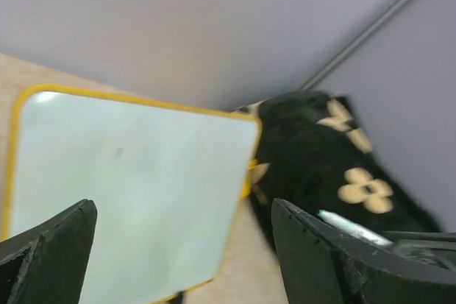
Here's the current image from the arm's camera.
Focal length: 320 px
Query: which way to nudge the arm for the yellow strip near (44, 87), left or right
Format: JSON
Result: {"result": "left"}
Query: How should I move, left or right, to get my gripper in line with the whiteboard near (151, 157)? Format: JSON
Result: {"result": "left"}
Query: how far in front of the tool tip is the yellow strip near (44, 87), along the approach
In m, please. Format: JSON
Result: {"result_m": 0.124}
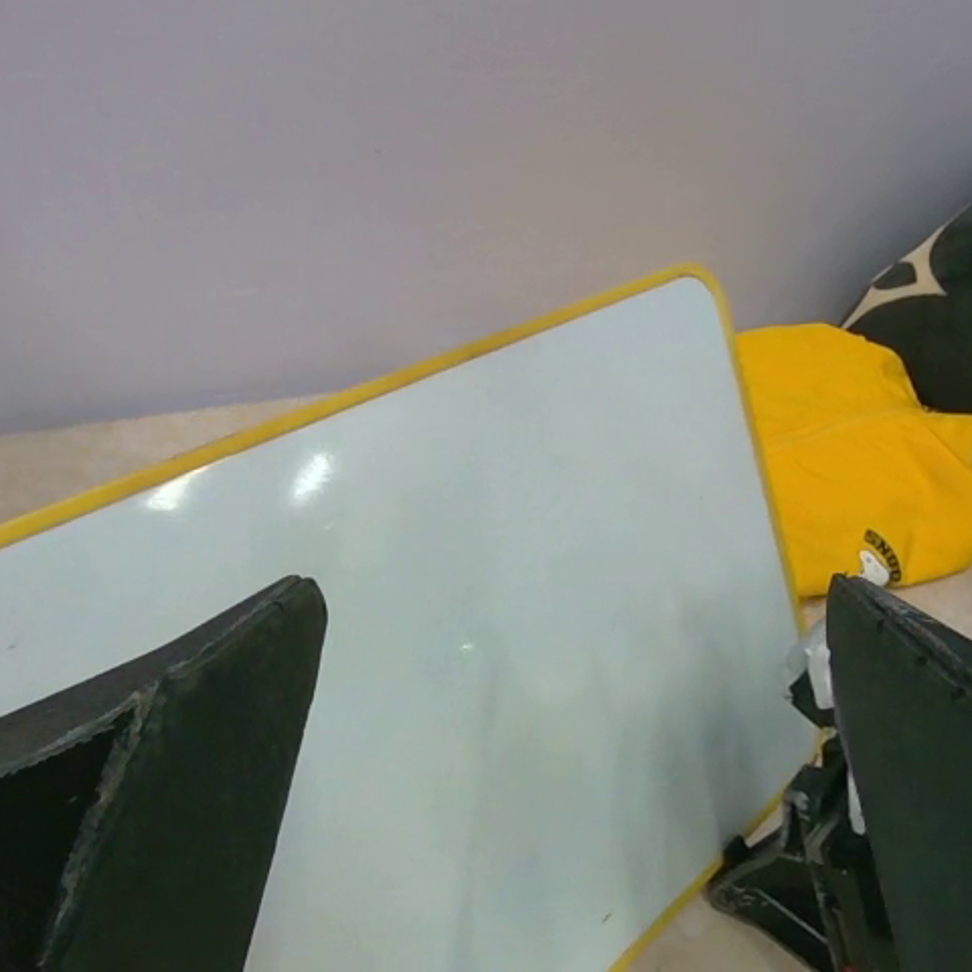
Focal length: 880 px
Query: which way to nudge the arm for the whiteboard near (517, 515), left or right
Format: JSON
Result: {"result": "left"}
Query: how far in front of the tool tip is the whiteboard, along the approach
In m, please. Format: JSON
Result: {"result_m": 0.115}
